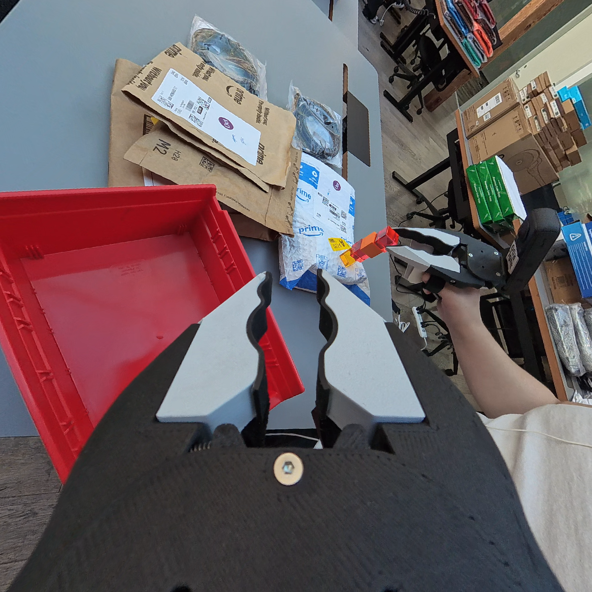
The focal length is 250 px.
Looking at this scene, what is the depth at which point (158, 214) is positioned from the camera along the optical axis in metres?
0.303

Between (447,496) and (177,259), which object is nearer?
(447,496)

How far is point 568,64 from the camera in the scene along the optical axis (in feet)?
11.653

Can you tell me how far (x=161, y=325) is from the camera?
1.068 ft

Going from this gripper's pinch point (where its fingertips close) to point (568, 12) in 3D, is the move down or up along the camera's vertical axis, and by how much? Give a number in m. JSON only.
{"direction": "up", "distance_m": 4.193}

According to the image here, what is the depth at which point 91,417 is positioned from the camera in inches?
10.46

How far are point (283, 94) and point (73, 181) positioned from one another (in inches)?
19.88

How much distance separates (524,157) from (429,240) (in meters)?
2.226

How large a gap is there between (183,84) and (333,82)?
1.843 ft

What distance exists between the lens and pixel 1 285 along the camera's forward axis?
200mm

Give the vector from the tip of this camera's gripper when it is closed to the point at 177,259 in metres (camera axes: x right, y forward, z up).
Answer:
(-0.170, 0.204, 0.038)

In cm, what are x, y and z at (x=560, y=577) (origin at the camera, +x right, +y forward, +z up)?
(22.4, 21.1, -23.9)

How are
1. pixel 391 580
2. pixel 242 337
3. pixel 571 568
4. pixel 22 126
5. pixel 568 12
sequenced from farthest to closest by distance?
pixel 568 12 > pixel 22 126 > pixel 571 568 > pixel 242 337 > pixel 391 580

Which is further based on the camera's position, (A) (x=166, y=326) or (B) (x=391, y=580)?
(A) (x=166, y=326)

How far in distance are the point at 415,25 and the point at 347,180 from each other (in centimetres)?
429.3

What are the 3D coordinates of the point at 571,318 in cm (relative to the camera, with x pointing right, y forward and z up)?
(139.9, 126.3, -11.7)

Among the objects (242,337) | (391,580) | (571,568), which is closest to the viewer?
(391,580)

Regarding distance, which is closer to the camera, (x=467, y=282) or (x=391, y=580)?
(x=391, y=580)

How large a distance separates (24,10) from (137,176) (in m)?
0.264

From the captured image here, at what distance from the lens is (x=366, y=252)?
39.8cm

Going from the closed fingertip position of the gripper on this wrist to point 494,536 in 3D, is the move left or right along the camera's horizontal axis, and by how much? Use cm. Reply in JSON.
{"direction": "right", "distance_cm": 3.5}

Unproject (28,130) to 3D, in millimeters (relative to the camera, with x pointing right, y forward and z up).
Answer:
(-320, 298, 199)

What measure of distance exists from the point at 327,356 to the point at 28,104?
1.569ft

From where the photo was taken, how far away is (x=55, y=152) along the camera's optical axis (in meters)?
0.307

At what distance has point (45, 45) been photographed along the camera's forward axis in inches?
13.04

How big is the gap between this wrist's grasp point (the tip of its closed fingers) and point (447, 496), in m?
0.122

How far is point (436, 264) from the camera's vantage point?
34.5 cm
